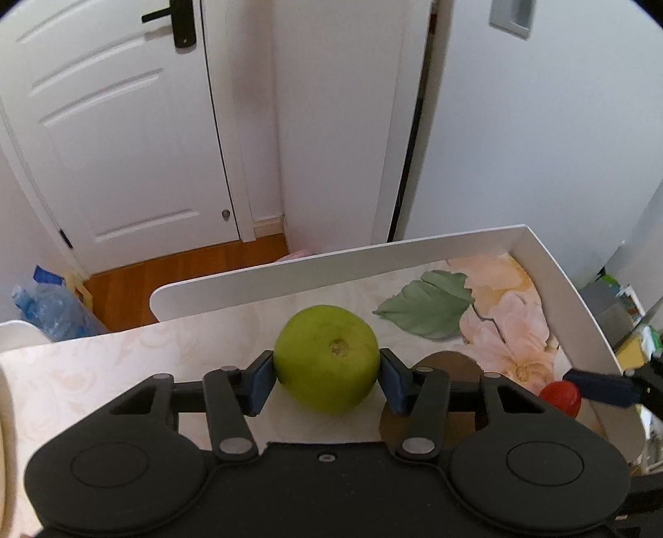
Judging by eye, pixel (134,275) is 116.1 centimetres from the camera.
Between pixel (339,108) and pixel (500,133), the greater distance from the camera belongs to pixel (339,108).
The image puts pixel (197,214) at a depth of 111.2 centimetres.
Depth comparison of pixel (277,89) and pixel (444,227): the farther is pixel (277,89).
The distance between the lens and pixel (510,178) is 26.9 centimetres.
